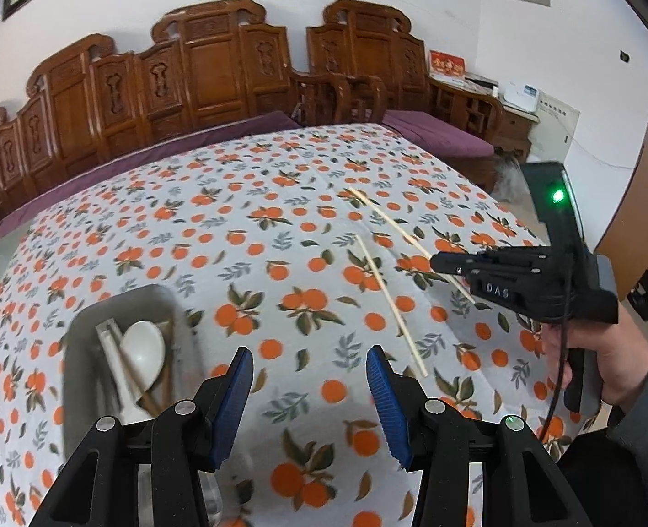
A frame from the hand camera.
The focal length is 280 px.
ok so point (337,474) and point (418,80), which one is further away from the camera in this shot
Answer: point (418,80)
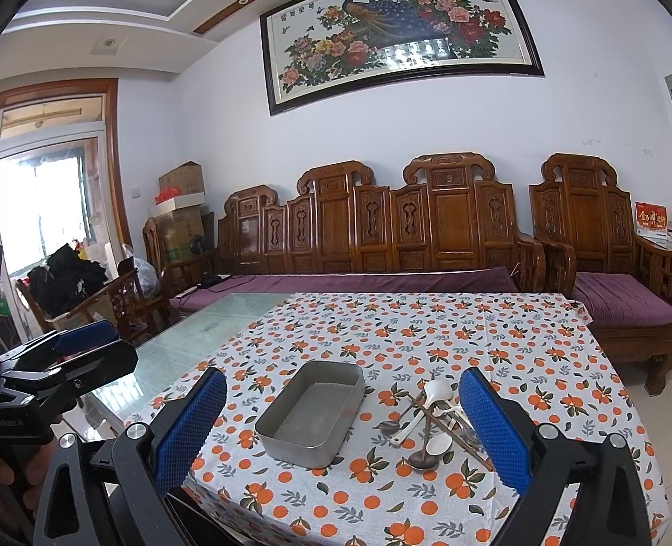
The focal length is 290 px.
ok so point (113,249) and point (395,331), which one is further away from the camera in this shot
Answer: point (113,249)
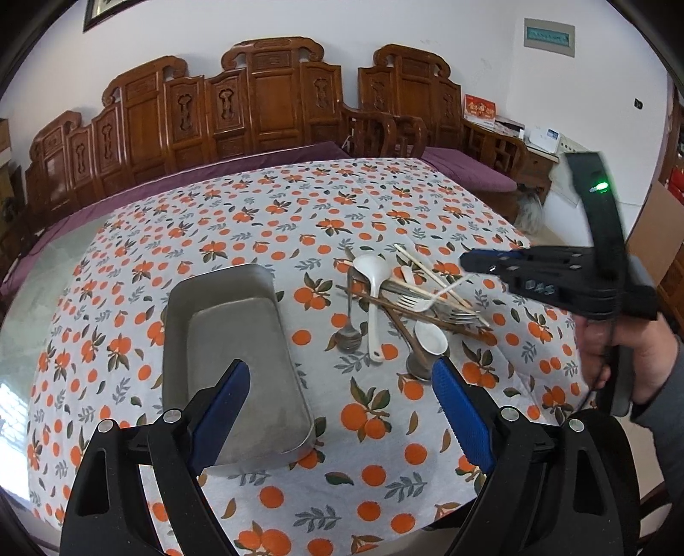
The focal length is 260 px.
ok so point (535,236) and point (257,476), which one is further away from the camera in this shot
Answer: point (535,236)
